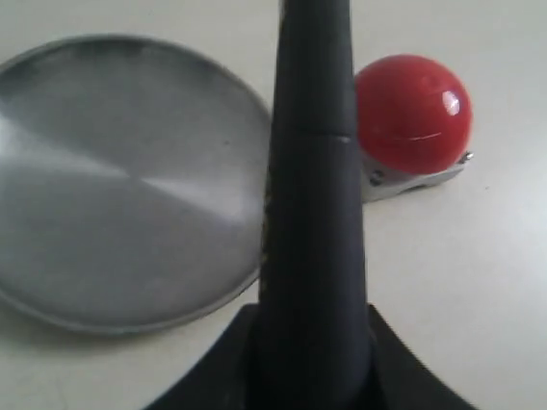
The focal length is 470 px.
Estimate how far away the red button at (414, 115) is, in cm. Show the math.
True size: about 9.1 cm
Edge pixels: (410, 55), (419, 187)
Apparent size = sqrt((419 - 410)^2 + (187 - 55)^2) = 132 px
Distance from the camera = focal length * true size / apparent size = 470 * 9.1 / 132 = 32.4 cm
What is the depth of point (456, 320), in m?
0.327
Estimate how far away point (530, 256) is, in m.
0.362
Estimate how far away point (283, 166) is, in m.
0.101
